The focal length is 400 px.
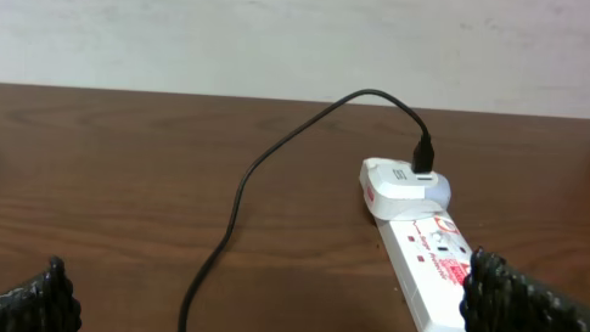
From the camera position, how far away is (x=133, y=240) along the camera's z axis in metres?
0.33

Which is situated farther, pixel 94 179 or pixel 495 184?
pixel 495 184

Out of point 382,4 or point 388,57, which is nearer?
point 382,4

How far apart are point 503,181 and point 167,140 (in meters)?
0.40

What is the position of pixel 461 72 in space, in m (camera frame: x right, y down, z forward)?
(0.251, -0.143, 0.617)

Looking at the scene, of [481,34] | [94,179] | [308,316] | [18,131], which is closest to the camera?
[308,316]

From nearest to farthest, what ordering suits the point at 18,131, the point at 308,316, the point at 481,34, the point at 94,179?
the point at 308,316, the point at 94,179, the point at 18,131, the point at 481,34

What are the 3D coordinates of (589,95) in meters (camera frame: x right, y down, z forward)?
(0.457, -0.111, 0.649)

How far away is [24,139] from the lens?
17.38 inches

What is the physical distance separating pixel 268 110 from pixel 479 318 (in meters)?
0.51

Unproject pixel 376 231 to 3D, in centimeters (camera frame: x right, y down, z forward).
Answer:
(7.4, 6.0, 37.1)

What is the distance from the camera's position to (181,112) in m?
0.54

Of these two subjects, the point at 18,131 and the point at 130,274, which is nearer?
the point at 130,274

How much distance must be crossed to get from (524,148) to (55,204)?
1.848ft

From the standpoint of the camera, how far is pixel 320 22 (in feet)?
1.84

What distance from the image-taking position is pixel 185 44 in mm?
563

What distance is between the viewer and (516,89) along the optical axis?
63.8 centimetres

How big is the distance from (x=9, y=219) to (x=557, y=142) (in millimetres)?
666

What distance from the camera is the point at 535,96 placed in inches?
25.43

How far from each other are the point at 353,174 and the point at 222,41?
28.3cm

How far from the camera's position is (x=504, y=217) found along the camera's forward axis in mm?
413

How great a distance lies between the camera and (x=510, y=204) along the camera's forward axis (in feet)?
1.42

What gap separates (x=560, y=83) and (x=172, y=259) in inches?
24.96
